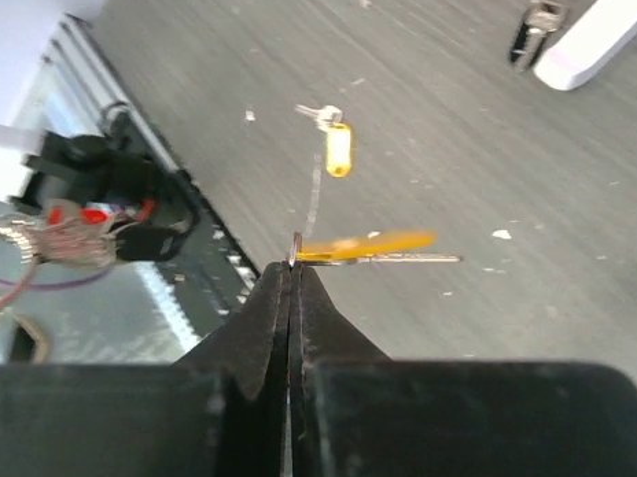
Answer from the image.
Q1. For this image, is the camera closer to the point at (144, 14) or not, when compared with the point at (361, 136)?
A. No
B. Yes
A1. A

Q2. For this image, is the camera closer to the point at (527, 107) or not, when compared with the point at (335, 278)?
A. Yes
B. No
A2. A

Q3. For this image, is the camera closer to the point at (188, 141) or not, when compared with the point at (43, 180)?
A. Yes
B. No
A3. B

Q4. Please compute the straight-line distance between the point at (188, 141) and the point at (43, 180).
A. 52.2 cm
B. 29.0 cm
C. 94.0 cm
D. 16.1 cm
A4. D

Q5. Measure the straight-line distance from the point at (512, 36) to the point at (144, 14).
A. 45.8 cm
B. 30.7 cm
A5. A

